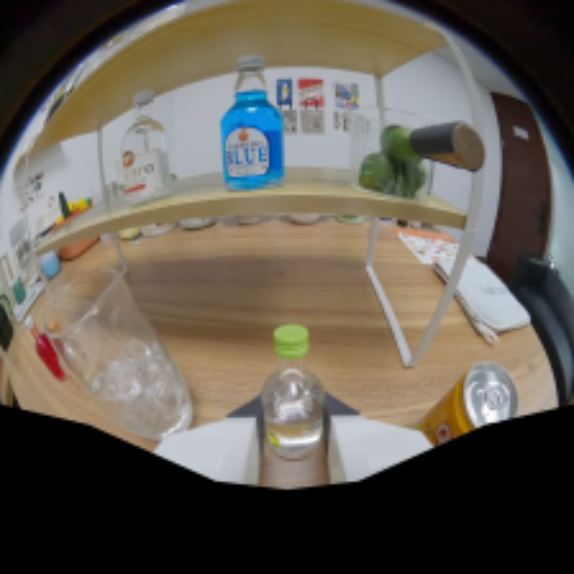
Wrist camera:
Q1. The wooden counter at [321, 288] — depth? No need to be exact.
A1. 12 inches from the camera.

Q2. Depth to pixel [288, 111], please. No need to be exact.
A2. Approximately 55 inches.

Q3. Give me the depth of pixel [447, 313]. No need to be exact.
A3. Depth: 10 inches.

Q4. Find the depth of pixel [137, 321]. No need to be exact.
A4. About 4 inches.

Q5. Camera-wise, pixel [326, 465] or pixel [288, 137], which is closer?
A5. Pixel [326, 465], it seems.

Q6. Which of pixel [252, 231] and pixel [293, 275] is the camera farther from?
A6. That would be pixel [252, 231].

